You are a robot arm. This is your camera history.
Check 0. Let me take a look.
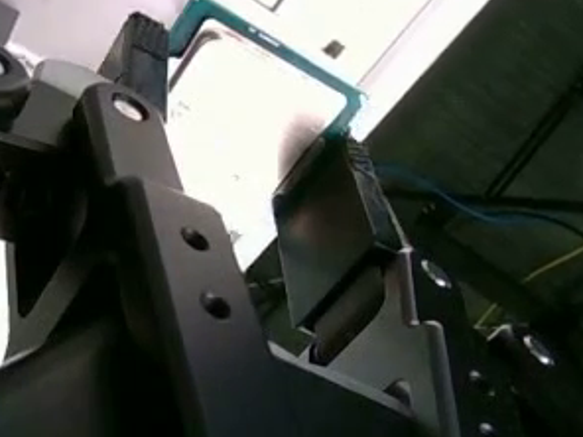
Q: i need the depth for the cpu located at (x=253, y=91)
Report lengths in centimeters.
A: 14.8
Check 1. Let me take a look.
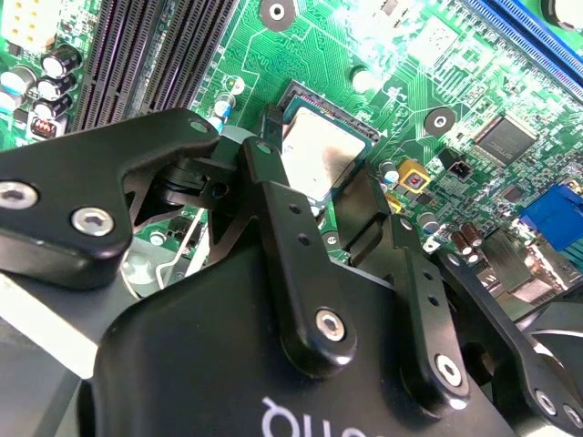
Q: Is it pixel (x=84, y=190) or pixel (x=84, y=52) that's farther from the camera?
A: pixel (x=84, y=52)
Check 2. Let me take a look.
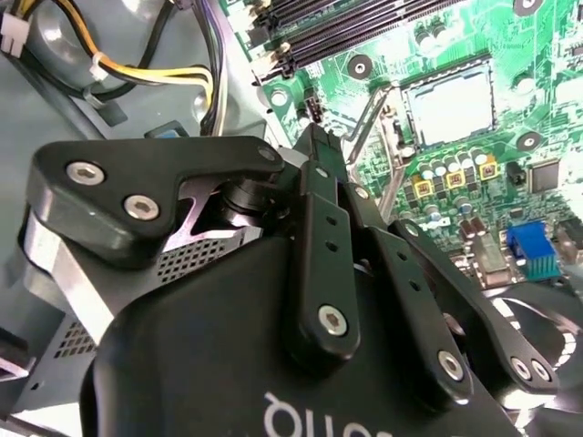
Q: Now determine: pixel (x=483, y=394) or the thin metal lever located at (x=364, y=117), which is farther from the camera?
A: thin metal lever located at (x=364, y=117)
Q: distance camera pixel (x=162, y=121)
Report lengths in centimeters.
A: 21.7
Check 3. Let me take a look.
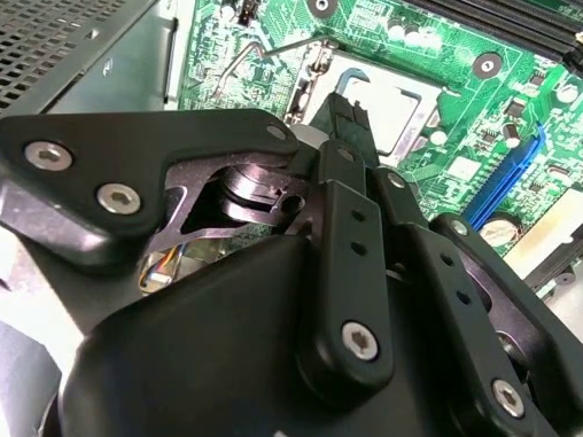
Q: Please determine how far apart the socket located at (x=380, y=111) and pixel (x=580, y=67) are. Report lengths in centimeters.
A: 8.2
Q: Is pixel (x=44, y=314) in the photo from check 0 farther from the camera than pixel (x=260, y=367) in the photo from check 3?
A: Yes
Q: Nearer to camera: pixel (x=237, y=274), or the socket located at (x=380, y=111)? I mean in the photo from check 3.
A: pixel (x=237, y=274)
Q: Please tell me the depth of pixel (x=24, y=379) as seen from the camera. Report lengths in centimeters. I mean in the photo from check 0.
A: 7.1
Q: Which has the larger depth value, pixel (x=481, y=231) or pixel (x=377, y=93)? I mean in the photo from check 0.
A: pixel (x=481, y=231)
